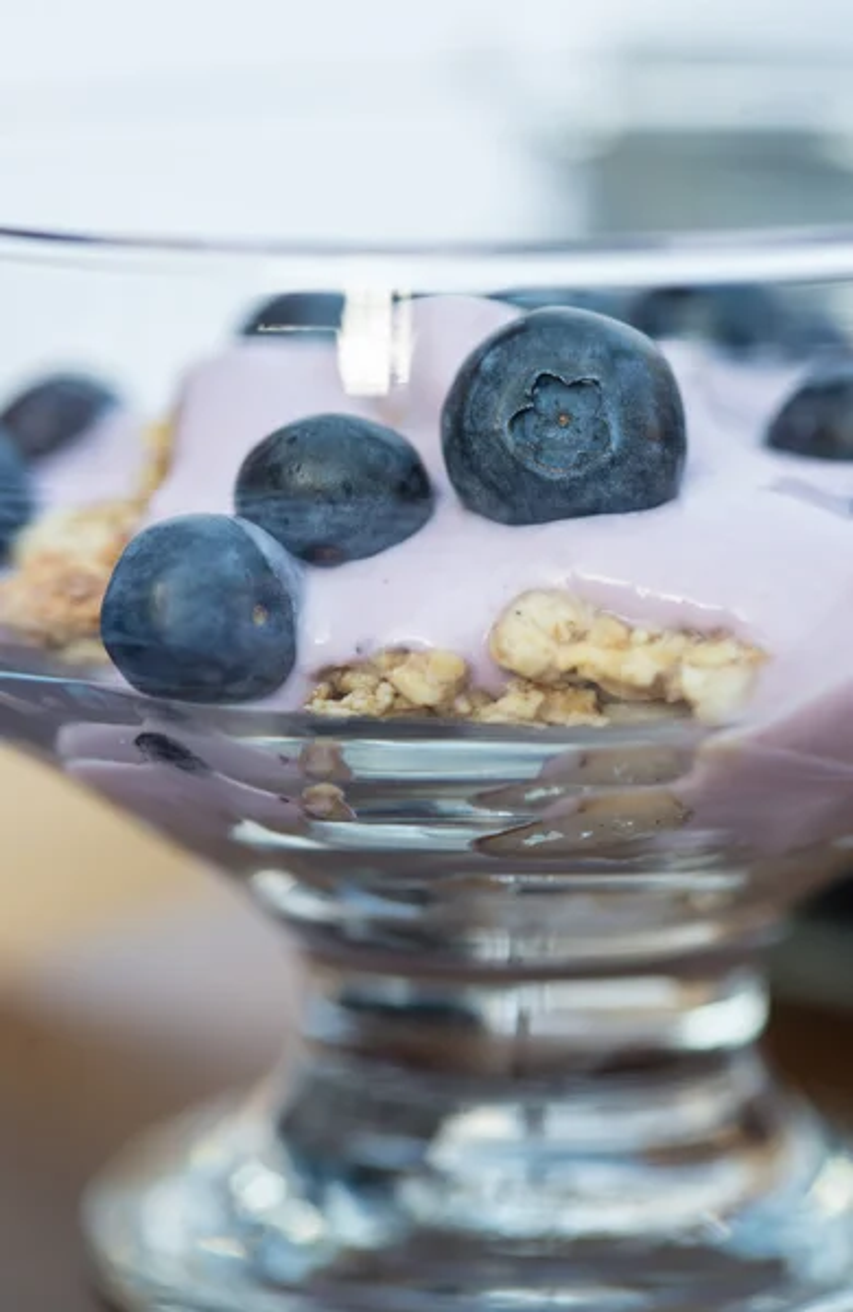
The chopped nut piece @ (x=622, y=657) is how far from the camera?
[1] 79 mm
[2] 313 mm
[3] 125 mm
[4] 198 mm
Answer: 4
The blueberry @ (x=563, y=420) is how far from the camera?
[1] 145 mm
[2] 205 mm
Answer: 2
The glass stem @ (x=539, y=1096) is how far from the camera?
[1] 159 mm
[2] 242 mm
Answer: 2
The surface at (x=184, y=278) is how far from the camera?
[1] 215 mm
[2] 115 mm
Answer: 1
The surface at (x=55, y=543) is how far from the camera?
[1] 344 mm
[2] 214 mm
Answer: 2
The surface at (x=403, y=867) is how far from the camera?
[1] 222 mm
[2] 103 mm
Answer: 1
